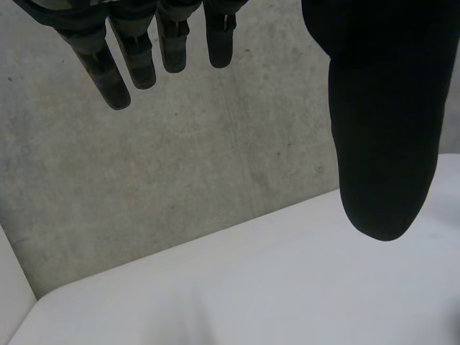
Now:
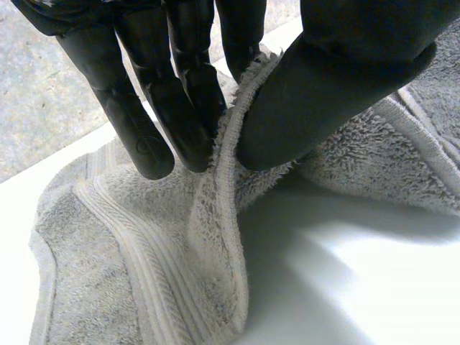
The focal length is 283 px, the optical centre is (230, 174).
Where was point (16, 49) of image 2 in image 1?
[169, 163]
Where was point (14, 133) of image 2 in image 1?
[143, 226]
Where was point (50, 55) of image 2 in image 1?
[192, 170]
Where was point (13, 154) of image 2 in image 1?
[135, 244]
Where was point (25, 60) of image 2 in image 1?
[173, 171]
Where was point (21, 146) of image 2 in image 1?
[144, 238]
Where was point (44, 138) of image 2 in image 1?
[163, 234]
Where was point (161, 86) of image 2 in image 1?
moved
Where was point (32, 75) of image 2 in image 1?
[173, 183]
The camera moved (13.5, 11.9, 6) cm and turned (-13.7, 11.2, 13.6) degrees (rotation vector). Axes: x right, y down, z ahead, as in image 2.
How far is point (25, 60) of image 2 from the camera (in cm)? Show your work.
In image 1: (173, 171)
Lens distortion: small
Corrected for the turn = (173, 171) rotated by (13.7, -11.2, -13.6) degrees = (103, 122)
Parallax in x = 103 - 25 = 78 px
Pixels from centre = 103 - 230 = -127 px
Depth = (focal length * move right - pixels from centre * move ahead) / parallax = (283 * 13.5 - (-127) * 6) / 78 = (3820.5 - (-762)) / 78 = 4582.5 / 78 = 58.8 cm
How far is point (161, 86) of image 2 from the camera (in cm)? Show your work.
In image 1: it moved, so can't triangulate
Depth ~ 12.5 cm
